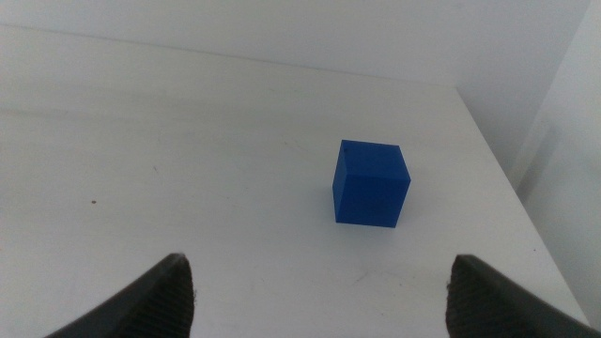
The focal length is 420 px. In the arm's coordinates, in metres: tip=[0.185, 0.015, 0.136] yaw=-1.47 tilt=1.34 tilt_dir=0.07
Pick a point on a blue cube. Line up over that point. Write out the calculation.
Blue cube: pixel (371, 182)
Spot straight below the gripper: below the picture
Offset right in the picture ≈ 0.059 m
Offset up in the picture ≈ 0.189 m
Picture right, in the arm's axes = (cos(yaw), sin(yaw)) = (cos(-1.47), sin(-1.47)) = (0.101, -0.995)
Picture up, in the arm's axes = (-sin(yaw), cos(yaw)) = (0.995, 0.101)
Move = offset right · picture right + offset up · picture up = 0.059 · (0.101, -0.995) + 0.189 · (0.995, 0.101) = (0.194, -0.040) m
Target = tip + move = (0.185, 0.015) + (0.194, -0.040) = (0.379, -0.025) m
Distance to move = √(0.194² + (-0.040)²) = 0.198 m
Lined up to begin with (within 0.02 m)? 0.198 ≥ 0.02, so no
